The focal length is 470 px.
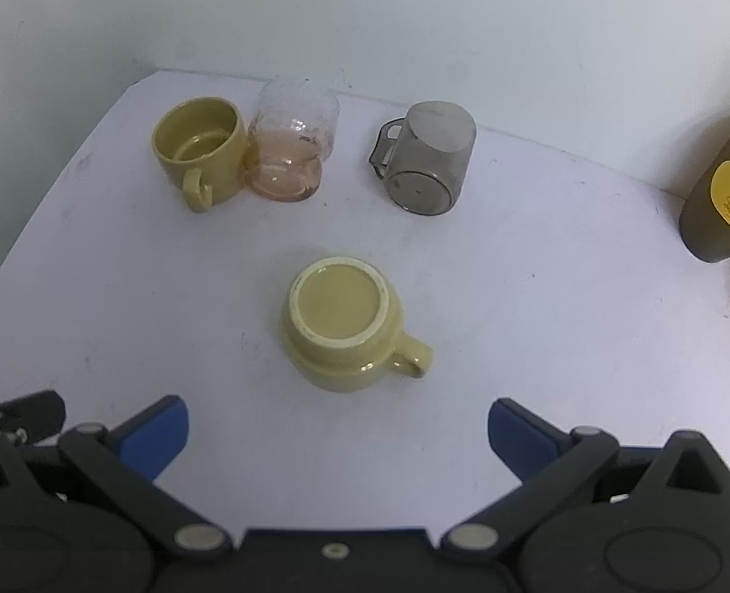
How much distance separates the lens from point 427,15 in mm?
354

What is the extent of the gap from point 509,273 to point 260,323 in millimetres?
208

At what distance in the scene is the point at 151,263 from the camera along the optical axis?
1.290ft

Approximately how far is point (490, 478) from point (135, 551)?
0.296 metres

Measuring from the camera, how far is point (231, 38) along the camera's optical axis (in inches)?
17.30

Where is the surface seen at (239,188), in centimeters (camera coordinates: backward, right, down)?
(-41.8, -11.7, -10.2)

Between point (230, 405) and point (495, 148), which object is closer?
point (230, 405)

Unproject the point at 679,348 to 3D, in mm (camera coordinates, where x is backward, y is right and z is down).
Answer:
(-339, 276, 43)

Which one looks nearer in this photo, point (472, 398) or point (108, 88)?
point (472, 398)

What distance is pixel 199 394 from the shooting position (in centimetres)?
33.7

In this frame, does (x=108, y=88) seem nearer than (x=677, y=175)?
No

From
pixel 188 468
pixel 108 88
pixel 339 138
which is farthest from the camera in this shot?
pixel 108 88

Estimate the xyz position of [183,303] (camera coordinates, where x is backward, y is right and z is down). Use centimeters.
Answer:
(-37.4, -15.3, 0.5)

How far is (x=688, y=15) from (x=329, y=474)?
45.8cm

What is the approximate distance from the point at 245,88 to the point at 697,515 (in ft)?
1.821

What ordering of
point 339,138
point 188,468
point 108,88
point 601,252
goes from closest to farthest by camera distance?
1. point 188,468
2. point 601,252
3. point 339,138
4. point 108,88

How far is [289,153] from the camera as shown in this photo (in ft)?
1.212

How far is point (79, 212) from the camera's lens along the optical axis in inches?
16.83

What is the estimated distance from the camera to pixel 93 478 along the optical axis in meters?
0.064

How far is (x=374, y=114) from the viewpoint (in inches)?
18.34

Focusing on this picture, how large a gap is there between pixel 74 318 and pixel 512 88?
18.08 inches

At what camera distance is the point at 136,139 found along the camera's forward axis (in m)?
0.473

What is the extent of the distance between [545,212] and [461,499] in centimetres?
26.3
